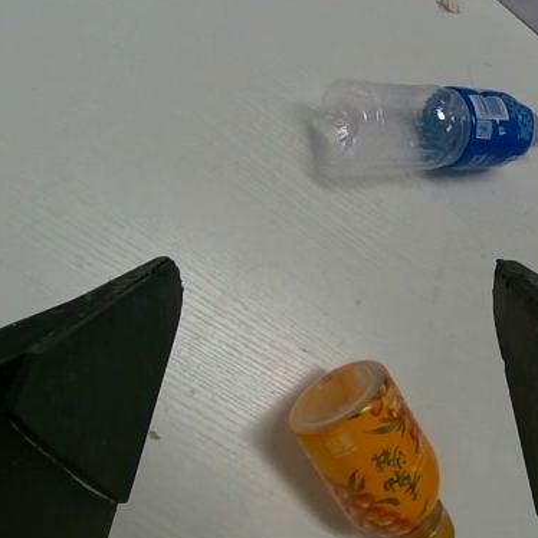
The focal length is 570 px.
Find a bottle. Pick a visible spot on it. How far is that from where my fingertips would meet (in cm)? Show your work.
Where the fingertips would meet: at (334, 271), depth ~ 14.9 cm
Bottle: at (360, 436), depth ~ 29.2 cm
Forward = object depth - fingertip depth = 29.2 - 14.9 = 14.3 cm
Right of the fingertips ~ 0.8 cm
Down from the fingertips ~ 10.2 cm
Total distance = sqrt(forward**2 + right**2 + down**2) = sqrt(14.3**2 + 0.8**2 + 10.2**2) = 17.6 cm
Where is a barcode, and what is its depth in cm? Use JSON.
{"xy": [491, 108], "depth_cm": 42.2}
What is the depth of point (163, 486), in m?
0.308
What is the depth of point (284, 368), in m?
0.358
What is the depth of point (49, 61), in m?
0.356
